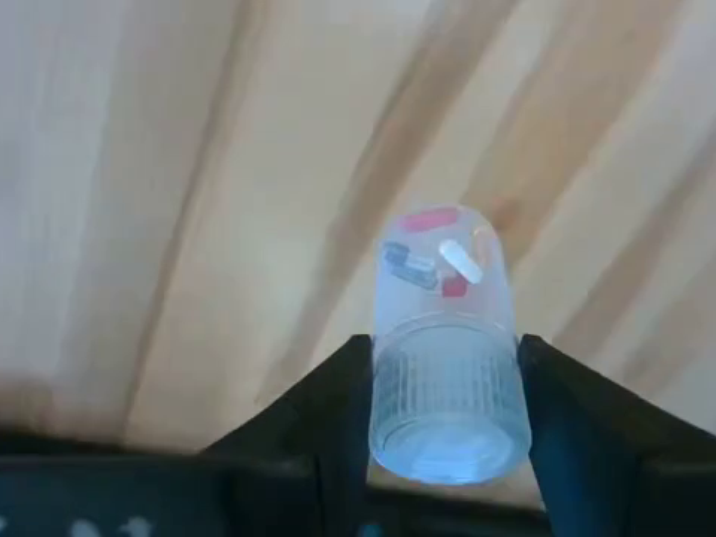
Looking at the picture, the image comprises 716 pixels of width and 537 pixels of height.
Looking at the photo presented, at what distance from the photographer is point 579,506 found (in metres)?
0.07

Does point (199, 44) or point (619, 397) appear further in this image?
point (199, 44)

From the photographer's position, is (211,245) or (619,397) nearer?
(619,397)

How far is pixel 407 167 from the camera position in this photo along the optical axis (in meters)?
0.21

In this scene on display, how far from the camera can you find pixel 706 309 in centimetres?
26.5

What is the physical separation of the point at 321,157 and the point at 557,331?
0.16 metres

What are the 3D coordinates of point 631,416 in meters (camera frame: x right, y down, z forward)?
(0.039, 0.021, 0.065)

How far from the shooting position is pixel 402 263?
12.1 cm

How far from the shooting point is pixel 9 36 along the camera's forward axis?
0.17 metres

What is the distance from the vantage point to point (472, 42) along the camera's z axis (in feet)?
0.61

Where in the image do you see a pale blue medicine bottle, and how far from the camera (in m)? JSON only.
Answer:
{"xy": [440, 351], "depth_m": 0.092}

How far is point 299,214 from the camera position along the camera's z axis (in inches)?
8.52

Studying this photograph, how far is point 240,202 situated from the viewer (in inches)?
8.32

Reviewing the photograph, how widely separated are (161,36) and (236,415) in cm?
18.8

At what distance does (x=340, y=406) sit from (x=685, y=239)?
245 millimetres

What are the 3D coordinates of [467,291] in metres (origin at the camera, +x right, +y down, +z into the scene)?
(0.025, 0.005, 0.106)

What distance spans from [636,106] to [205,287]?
0.693 feet
